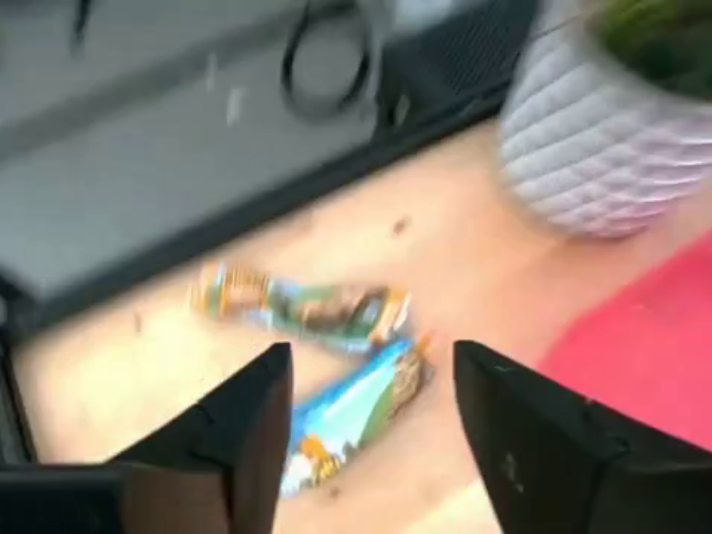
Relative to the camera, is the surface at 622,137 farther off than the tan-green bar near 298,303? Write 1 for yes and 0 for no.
0
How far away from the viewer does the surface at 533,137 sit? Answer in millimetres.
310 millimetres.
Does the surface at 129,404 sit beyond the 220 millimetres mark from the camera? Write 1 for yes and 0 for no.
1
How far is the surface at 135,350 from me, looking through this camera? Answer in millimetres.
297 millimetres.
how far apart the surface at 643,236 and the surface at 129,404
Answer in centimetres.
35.8 centimetres.
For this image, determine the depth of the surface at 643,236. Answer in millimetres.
345 millimetres.
